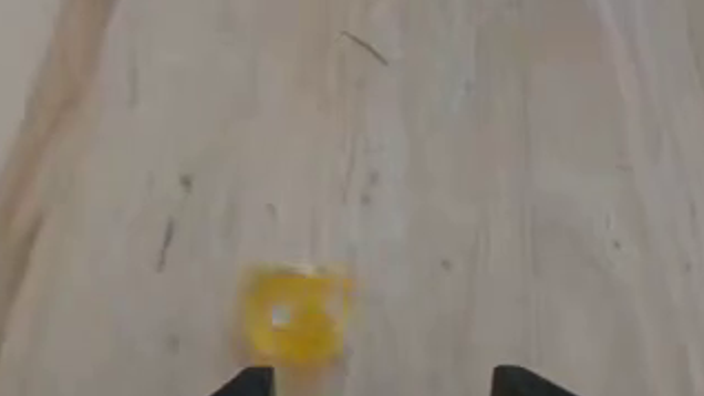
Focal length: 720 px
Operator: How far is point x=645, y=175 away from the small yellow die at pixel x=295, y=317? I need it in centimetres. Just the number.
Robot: 8.7
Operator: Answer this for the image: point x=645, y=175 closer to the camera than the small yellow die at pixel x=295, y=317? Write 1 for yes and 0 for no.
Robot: 0
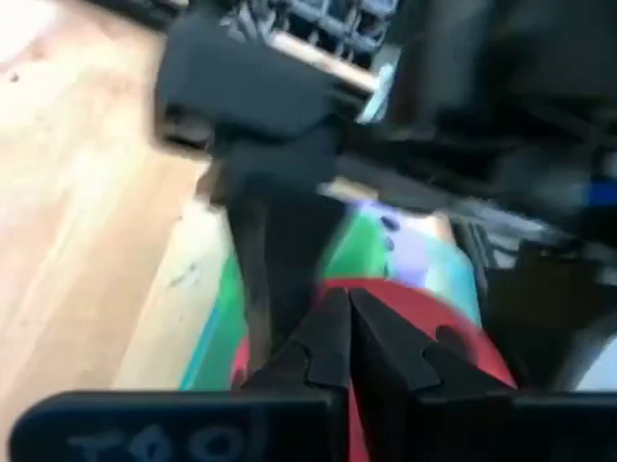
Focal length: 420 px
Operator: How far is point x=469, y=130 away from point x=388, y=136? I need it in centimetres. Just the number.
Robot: 2.1
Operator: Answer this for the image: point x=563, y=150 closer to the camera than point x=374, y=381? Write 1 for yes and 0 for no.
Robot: 0
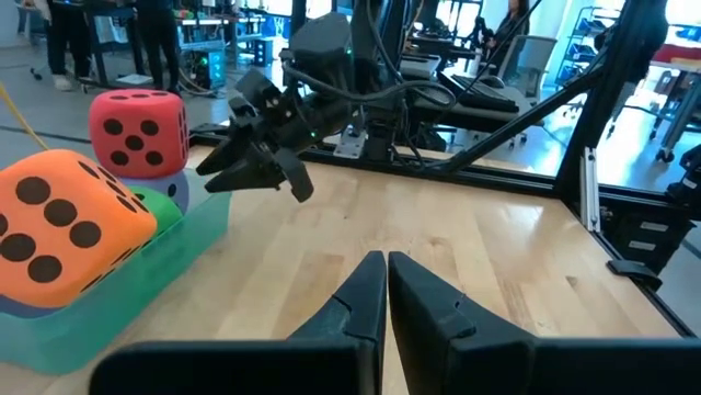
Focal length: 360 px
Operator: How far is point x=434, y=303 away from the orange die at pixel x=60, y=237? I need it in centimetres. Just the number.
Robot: 25.6
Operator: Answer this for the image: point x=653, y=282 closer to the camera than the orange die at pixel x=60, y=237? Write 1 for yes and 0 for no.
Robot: 0
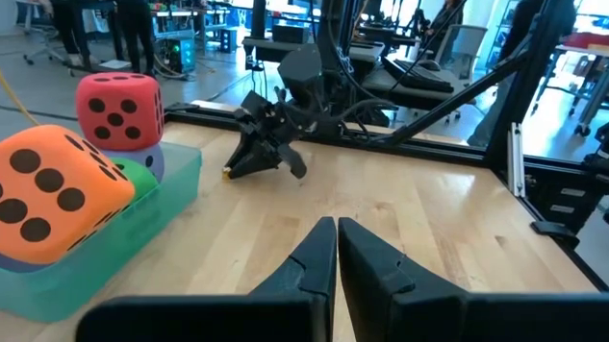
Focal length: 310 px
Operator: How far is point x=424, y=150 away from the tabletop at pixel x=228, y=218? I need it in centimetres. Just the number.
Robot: 46.4
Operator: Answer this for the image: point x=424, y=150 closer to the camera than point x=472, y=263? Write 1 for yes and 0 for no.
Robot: 0
